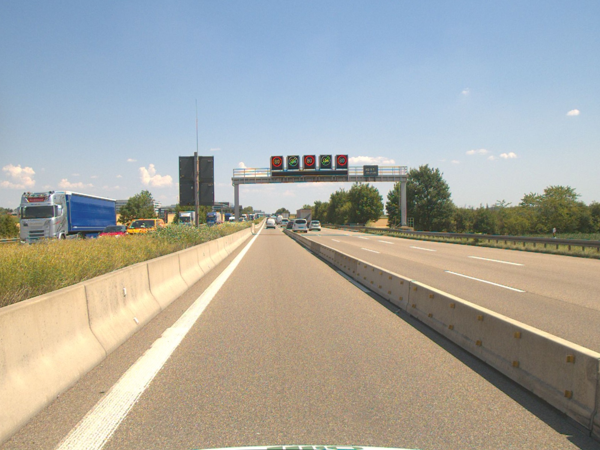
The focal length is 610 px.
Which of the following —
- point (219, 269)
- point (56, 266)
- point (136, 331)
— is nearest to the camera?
point (56, 266)

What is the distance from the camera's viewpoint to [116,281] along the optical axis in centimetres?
797

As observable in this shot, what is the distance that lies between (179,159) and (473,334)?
25928 millimetres

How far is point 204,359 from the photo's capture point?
22.4ft

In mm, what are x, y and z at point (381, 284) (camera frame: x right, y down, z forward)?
(1726, 1196, 12869)

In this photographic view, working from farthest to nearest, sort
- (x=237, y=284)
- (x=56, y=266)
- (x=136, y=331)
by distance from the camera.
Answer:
(x=237, y=284) > (x=136, y=331) > (x=56, y=266)

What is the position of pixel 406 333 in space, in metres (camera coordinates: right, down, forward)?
(1.48, 1.44, 8.49)

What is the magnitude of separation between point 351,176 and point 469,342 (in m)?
65.2

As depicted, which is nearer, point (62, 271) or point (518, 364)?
point (518, 364)

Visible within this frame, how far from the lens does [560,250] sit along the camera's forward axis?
31.9 metres

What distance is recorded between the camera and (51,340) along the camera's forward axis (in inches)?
217

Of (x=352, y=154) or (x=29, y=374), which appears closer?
(x=29, y=374)

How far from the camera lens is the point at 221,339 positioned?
797cm

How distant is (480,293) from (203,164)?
67.3ft

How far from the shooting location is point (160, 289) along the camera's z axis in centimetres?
1099

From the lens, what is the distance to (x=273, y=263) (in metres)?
23.1

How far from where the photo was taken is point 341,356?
706cm

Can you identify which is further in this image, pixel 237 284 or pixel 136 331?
pixel 237 284

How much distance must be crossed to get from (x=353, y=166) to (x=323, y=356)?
65.5 m

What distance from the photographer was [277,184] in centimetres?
7111

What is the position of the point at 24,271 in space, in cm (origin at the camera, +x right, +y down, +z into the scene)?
(-317, 51, 688)

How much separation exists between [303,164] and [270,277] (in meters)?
54.6

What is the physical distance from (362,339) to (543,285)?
351 inches
